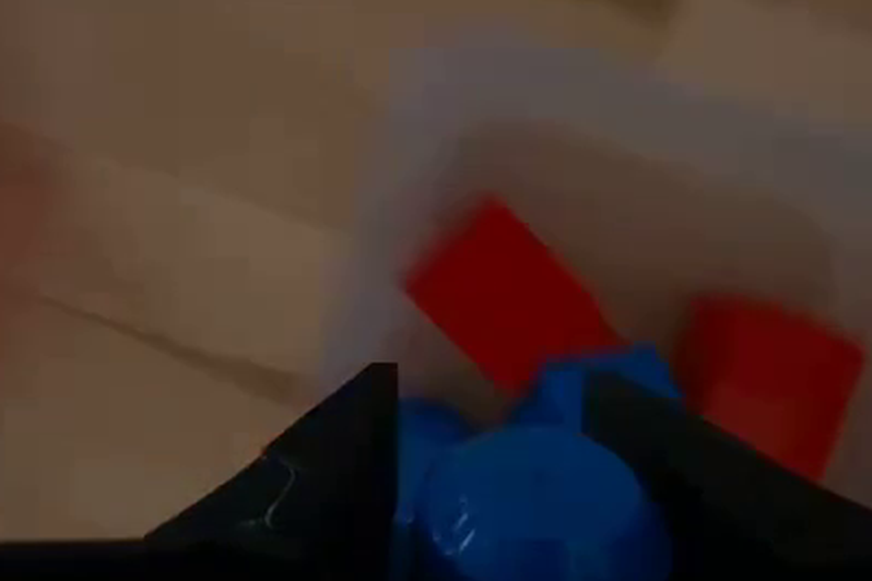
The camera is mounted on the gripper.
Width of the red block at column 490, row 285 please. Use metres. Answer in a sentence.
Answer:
The physical width of the red block at column 490, row 285 comes out to 0.038 meters.
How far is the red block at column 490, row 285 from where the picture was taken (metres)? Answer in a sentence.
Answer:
The red block at column 490, row 285 has a depth from the camera of 0.163 meters.
